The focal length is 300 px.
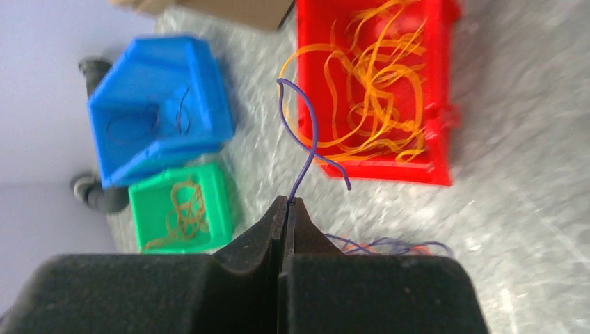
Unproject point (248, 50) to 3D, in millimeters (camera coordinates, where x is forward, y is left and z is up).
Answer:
(418, 73, 160)

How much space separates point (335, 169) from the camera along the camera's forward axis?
29.2cm

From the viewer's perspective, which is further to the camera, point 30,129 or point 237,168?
point 30,129

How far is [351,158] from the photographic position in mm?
278

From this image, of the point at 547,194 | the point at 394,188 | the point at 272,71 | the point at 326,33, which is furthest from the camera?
the point at 272,71

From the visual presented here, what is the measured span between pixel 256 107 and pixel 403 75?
210 mm

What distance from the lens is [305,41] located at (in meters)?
0.262

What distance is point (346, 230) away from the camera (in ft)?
1.120

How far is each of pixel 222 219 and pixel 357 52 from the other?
28.3cm

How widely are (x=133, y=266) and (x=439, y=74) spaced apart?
0.214 metres

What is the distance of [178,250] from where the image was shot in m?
0.418

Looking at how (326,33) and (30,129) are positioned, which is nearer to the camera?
(326,33)

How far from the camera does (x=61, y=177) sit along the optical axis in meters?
0.796

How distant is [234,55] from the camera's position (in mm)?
436

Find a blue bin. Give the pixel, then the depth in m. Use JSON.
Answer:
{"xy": [202, 91], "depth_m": 0.402}

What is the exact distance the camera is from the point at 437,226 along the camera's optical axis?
0.920ft

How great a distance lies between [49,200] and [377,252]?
862 millimetres

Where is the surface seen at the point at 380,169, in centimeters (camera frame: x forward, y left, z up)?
(26.5, -7.1, -0.3)

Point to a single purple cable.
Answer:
(313, 139)
